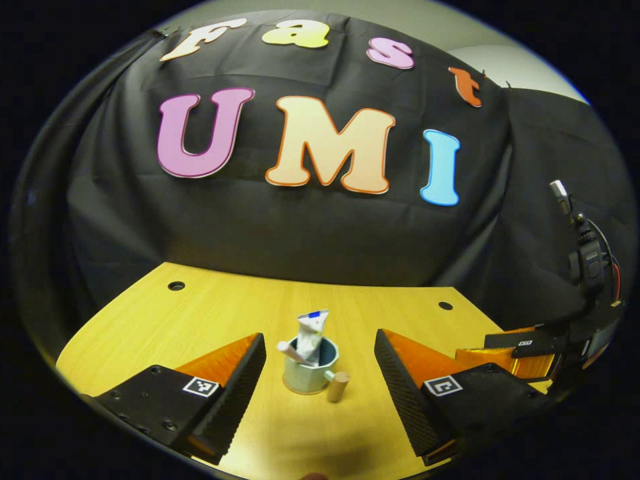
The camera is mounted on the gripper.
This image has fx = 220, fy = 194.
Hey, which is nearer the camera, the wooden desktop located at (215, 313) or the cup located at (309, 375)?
The cup
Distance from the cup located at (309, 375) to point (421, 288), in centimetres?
63 centimetres
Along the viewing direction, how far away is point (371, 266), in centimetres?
70 centimetres
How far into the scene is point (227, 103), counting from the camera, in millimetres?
424 millimetres
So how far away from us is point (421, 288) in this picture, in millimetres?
740 millimetres
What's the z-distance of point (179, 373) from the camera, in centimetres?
6 centimetres
